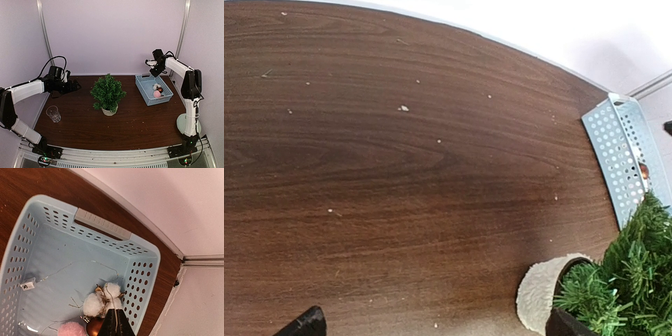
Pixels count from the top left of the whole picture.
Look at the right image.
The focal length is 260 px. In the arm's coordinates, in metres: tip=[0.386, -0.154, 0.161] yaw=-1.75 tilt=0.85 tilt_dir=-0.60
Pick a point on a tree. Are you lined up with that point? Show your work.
Tree: pixel (634, 283)
Where the gripper would land if lowered vertically: (366, 296)
Offset right in the picture ≈ 0.131 m
Offset up in the picture ≈ 0.006 m
Picture right, in the arm's axes = (cos(yaw), sin(yaw)) = (cos(-1.75), sin(-1.75)) = (-0.178, -0.984)
Picture up, in the arm's axes = (-sin(yaw), cos(yaw)) = (0.984, -0.178)
Move = offset right × picture right + offset up × picture up = 0.131 × (-0.178, -0.984) + 0.006 × (0.984, -0.178) = (-0.017, -0.130) m
Target = tip + move = (0.386, -0.154) + (-0.017, -0.130) = (0.369, -0.284) m
Length of the move = √((-0.017)² + (-0.130)²) = 0.131 m
Lined up (within 0.02 m)? 0.131 ≥ 0.02, so no
